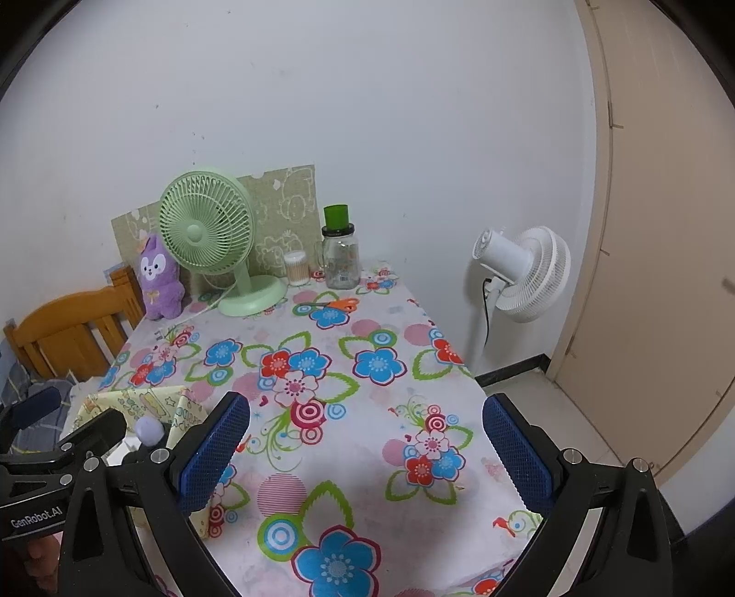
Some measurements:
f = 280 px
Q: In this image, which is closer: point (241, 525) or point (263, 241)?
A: point (241, 525)
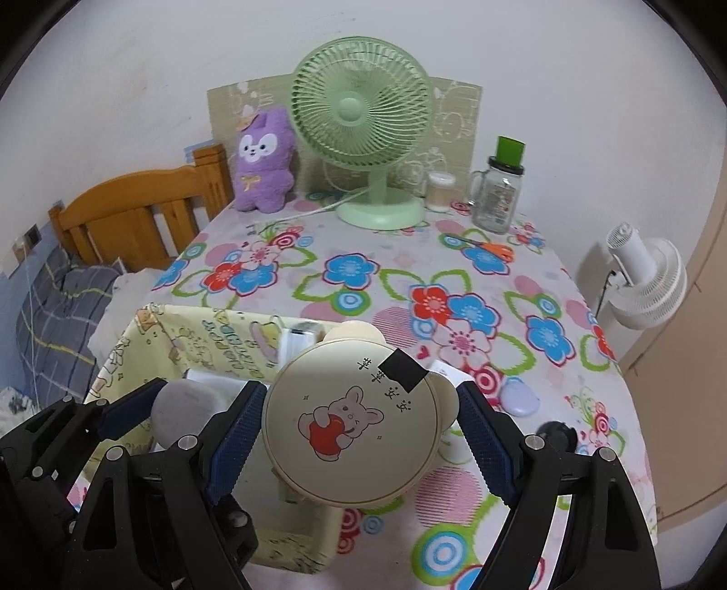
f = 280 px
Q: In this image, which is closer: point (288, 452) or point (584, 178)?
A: point (288, 452)
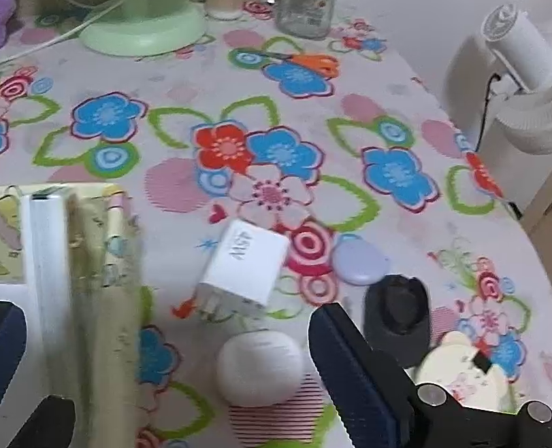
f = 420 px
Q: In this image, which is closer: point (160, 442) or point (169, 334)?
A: point (160, 442)
